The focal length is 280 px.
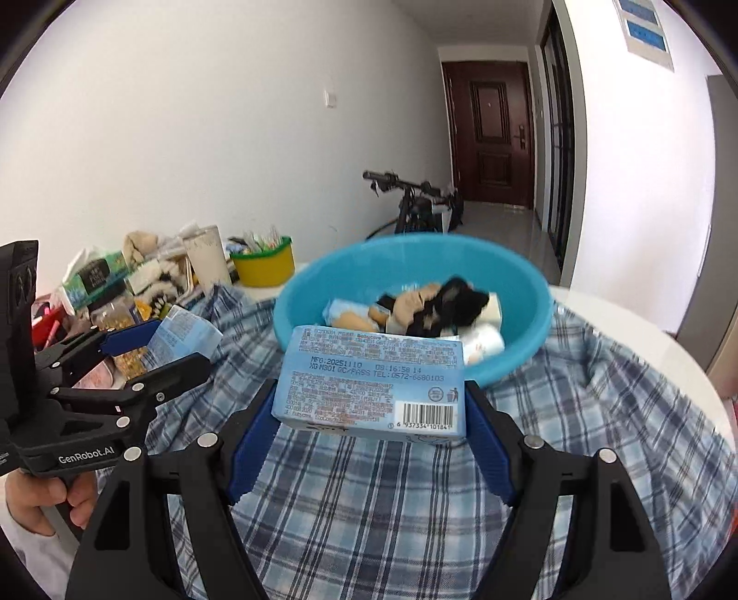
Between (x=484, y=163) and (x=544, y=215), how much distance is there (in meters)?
1.264

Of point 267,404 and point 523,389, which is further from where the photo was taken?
point 523,389

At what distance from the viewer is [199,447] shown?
0.066 m

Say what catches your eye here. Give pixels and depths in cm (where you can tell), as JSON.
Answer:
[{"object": "cup", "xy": [207, 263], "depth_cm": 51.0}, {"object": "blue basin", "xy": [520, 294], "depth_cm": 32.8}, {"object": "round white table", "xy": [646, 332]}, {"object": "bicycle", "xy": [415, 203]}]

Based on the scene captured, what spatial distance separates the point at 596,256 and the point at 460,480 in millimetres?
1560

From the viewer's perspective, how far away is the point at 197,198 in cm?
70.8

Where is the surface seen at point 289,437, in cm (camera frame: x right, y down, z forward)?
(-8.8, 14.5, 28.7)

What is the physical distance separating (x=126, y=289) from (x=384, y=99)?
1987mm

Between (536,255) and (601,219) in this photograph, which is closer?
(601,219)

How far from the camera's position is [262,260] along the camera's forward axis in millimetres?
566

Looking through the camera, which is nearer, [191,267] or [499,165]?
[191,267]

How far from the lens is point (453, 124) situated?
326.9cm

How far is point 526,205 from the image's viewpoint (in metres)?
3.421

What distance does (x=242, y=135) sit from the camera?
0.790 m

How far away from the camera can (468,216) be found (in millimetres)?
3275

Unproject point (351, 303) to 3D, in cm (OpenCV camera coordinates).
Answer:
(-2.3, -0.7, 41.9)

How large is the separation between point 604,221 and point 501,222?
213.3 cm

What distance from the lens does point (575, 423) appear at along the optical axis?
22.3cm
